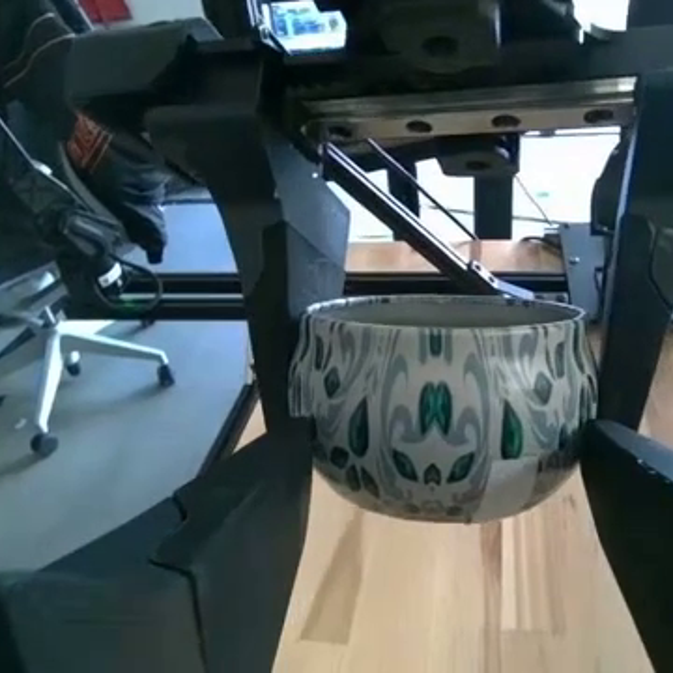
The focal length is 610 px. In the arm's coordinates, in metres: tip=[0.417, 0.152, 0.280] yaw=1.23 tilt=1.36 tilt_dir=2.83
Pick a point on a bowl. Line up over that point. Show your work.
Bowl: pixel (443, 412)
Spot straight below the gripper: (459, 439)
Offset right in the image ≈ -0.002 m
Offset up in the image ≈ -0.008 m, ignoring height (the point only appears above the landing spot because of the viewpoint)
Image right, in the arm's axes = (cos(yaw), sin(yaw)) = (cos(1.23), sin(1.23)) = (0.334, 0.942)
Image up, in the arm's axes = (-sin(yaw), cos(yaw)) = (-0.942, 0.334)
Move = offset right × image right + offset up × image up = -0.002 × (0.334, 0.942) + (-0.008) × (-0.942, 0.334) = (0.007, -0.005) m
Goal = tip + move = (0.417, 0.152) + (0.007, -0.005) = (0.424, 0.147) m
Distance to move = √(0.007² + (-0.005)²) = 0.009 m
Lined up before the move (within 0.02 m)? 0.009 < 0.02, so yes
